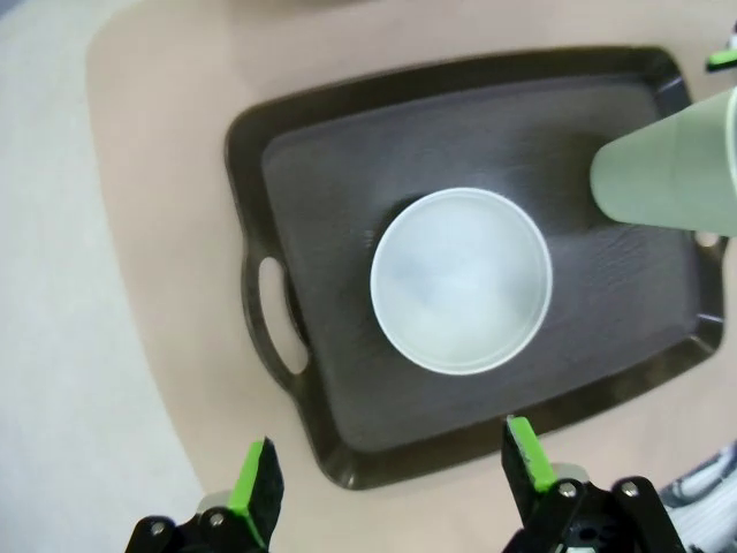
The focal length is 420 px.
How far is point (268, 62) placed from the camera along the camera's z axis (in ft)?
0.870

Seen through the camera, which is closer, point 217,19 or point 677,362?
point 217,19

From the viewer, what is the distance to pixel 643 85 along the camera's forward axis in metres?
0.311

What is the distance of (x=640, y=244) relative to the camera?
33.2 cm

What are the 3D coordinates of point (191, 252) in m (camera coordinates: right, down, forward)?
(-0.120, -0.023, 0.277)

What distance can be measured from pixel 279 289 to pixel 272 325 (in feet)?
0.086

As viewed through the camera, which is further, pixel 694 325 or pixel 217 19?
pixel 694 325

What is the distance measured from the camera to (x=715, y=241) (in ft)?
1.126

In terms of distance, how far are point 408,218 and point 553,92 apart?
17.0cm

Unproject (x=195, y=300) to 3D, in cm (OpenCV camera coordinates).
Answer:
(-11.8, 1.0, 28.1)

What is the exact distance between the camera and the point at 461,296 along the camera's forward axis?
0.301 m

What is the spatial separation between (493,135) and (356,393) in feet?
0.733

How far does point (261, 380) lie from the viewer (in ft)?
0.972

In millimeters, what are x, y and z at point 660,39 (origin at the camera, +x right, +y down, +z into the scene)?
(324, -266, 311)

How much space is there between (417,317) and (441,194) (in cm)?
8.9

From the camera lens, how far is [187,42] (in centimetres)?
25.4

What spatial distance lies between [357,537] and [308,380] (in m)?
0.167

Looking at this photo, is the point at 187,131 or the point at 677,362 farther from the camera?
the point at 677,362

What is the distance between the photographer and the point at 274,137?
274 millimetres

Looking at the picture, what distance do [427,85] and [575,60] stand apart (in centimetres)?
14.7

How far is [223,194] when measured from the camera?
27.5 cm
